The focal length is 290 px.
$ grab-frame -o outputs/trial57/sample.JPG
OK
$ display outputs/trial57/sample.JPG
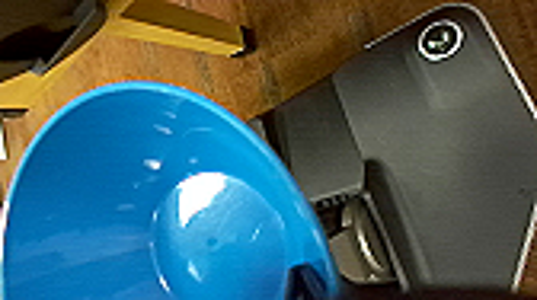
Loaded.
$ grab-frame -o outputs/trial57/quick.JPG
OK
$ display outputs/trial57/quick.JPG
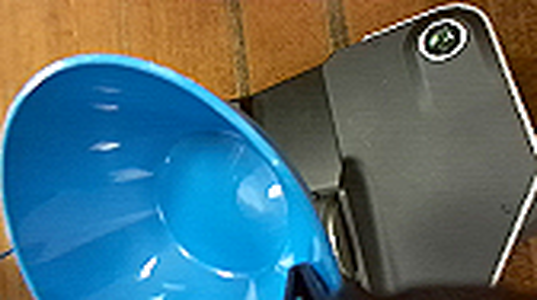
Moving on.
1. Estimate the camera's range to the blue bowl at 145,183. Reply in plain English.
187 mm from the camera.
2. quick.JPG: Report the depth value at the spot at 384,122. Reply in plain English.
Maybe 426 mm.
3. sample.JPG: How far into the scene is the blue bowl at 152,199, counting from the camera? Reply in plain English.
Roughly 188 mm from the viewpoint.
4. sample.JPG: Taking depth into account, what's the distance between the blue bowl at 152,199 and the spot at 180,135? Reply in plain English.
~58 mm
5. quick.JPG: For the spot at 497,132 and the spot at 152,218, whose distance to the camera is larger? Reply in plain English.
I'd go with the spot at 497,132.
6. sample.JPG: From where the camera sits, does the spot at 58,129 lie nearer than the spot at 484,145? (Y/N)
Y
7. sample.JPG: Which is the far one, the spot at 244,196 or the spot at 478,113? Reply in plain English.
It would be the spot at 478,113.
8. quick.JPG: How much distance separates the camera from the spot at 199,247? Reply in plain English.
Approximately 191 mm.
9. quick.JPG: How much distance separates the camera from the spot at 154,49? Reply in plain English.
Roughly 1150 mm.
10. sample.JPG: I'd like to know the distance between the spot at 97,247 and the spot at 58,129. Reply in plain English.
They're about 76 mm apart.
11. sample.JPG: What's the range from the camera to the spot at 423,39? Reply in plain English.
The depth is 422 mm.
